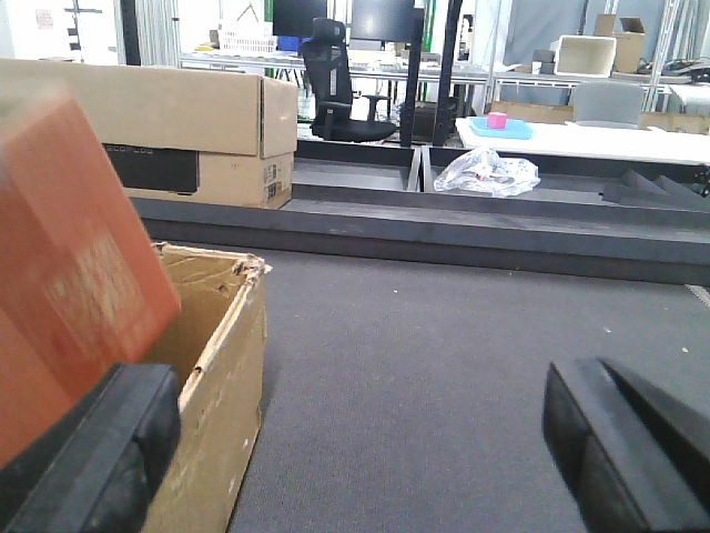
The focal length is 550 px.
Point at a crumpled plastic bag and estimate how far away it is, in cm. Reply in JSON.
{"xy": [489, 172], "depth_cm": 160.5}
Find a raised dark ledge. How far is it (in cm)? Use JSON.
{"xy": [444, 222], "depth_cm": 90.5}
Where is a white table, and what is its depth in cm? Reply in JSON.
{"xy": [587, 138], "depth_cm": 218.0}
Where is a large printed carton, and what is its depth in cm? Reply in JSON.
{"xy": [144, 122], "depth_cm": 91.9}
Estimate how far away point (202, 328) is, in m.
0.508
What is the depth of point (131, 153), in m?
0.946
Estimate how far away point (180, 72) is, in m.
0.888
